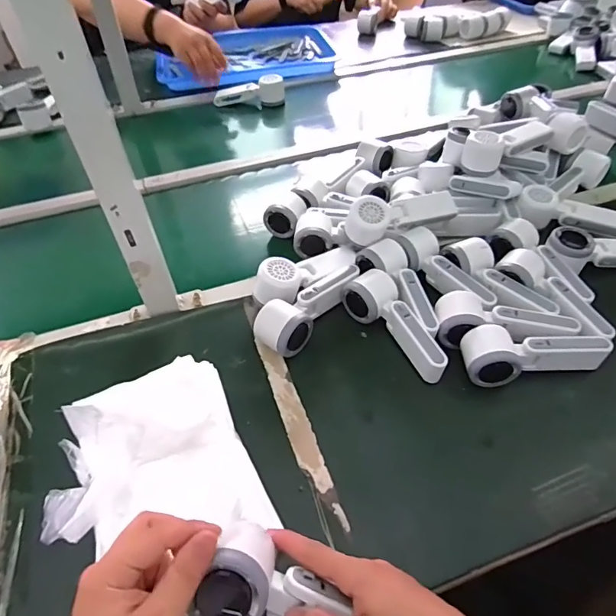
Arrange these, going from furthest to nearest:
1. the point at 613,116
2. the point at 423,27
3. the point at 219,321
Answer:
1. the point at 423,27
2. the point at 613,116
3. the point at 219,321

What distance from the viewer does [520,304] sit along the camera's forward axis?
1.935ft

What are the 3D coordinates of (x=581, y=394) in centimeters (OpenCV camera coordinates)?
(32.0, 10.2, 54.2)

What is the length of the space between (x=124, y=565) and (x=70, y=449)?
181 mm

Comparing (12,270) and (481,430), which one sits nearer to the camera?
(481,430)

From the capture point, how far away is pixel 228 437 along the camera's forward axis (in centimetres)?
46.9

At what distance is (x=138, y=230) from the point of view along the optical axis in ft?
1.74

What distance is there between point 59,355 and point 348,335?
364 millimetres

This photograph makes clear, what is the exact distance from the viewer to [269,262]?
23.75 inches

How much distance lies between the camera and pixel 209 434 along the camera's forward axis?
0.47m

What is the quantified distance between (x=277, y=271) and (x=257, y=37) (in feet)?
3.45

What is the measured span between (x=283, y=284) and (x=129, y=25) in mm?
853

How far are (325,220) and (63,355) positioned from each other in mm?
406

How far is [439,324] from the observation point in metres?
0.56

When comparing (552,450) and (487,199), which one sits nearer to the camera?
(552,450)

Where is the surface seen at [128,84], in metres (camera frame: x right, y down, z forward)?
(-0.408, -0.509, 1.054)

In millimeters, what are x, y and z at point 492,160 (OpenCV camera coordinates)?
(290, -231, 726)

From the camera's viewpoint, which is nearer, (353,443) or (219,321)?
(353,443)

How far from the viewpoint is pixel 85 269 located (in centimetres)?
187.5

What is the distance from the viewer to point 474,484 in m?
0.48

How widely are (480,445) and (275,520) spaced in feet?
0.79

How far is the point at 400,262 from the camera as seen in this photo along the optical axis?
0.63 meters

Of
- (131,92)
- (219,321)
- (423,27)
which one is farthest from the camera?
(423,27)
